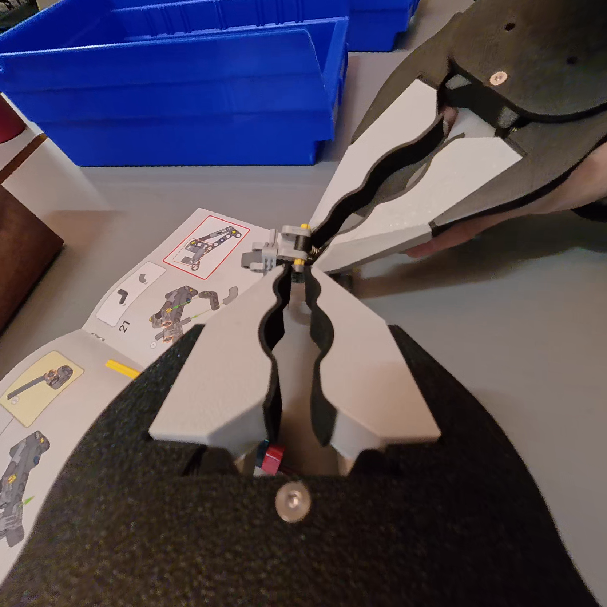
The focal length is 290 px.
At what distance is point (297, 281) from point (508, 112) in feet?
0.37

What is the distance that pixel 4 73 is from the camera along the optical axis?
0.23 m

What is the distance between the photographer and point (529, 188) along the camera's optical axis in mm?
115

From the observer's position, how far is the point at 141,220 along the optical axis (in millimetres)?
258

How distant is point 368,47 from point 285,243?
47.6 centimetres

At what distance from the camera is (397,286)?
19.8 cm

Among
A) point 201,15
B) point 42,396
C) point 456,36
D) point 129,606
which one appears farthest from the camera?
point 201,15

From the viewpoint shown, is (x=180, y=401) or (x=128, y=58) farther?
(x=128, y=58)

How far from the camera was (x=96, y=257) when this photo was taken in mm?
238

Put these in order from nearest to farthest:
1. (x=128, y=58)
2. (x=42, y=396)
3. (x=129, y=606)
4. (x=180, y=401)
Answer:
(x=129, y=606) → (x=180, y=401) → (x=42, y=396) → (x=128, y=58)

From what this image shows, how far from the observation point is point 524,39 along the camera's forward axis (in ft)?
0.39

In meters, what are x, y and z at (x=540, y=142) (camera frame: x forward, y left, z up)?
(0.115, -0.091, 0.062)

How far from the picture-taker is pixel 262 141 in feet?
0.85

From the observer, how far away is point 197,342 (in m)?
0.09

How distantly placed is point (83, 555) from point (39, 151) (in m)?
0.47

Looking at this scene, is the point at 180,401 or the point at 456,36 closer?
the point at 180,401

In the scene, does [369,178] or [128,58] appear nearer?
[369,178]

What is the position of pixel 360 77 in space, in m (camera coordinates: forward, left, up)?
(0.362, -0.069, 0.278)

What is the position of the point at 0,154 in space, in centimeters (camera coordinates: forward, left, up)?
(34.7, 37.2, 18.2)

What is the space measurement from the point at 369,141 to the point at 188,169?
0.22 metres

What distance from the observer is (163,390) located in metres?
0.07

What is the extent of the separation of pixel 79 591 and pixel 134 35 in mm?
527

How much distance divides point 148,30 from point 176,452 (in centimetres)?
50.0
